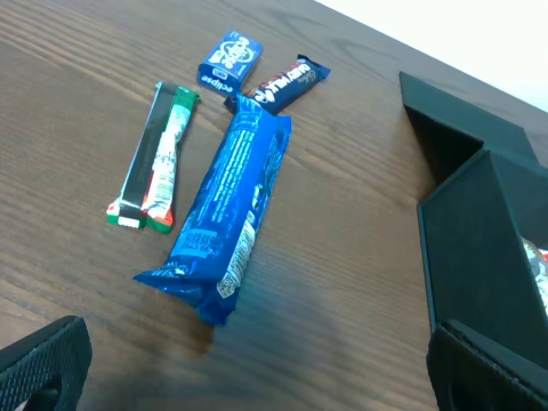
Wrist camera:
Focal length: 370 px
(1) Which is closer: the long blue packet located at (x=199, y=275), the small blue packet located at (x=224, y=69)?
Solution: long blue packet
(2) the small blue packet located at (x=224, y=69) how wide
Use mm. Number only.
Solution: 39
